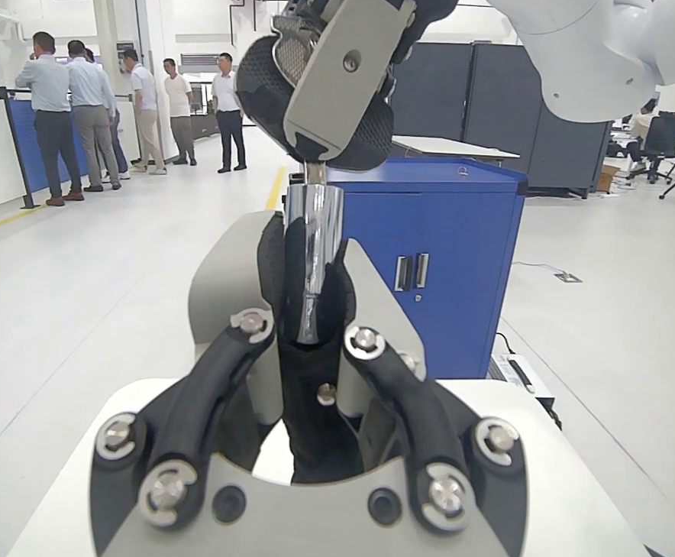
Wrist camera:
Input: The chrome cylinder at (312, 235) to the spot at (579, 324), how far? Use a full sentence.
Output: The straight-line distance between the chrome cylinder at (312, 235) and the spot at (579, 324) is 2.22 metres.
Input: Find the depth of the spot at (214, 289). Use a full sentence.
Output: The distance from the camera to the spot at (214, 289) is 0.09 metres.
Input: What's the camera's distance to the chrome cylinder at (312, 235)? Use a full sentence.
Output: The distance from the camera to the chrome cylinder at (312, 235) is 0.11 metres.
